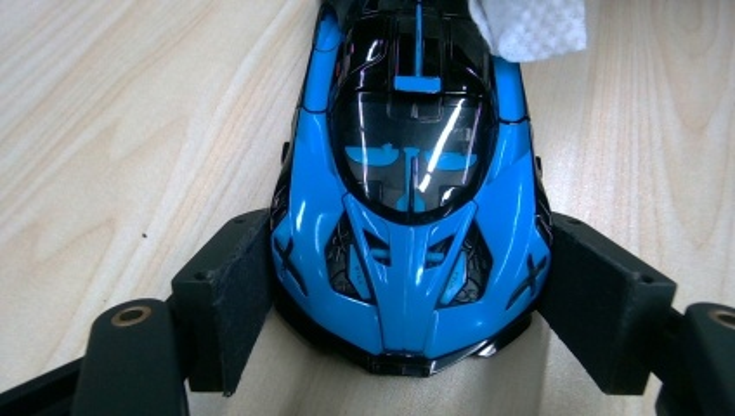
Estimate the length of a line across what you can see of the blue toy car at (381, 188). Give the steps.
Real span ≈ 5.8 cm
Edge pixels: (278, 188), (541, 188)
Apparent span = 541 - 278 = 263 px
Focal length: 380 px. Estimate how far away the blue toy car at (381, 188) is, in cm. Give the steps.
Depth = focal length * real span / apparent span = 380 * 5.8 / 263 = 8.4 cm
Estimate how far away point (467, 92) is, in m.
0.09
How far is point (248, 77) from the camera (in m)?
0.14
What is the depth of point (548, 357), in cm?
9.7
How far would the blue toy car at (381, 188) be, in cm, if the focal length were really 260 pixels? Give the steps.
Depth = focal length * real span / apparent span = 260 * 5.8 / 263 = 5.7 cm
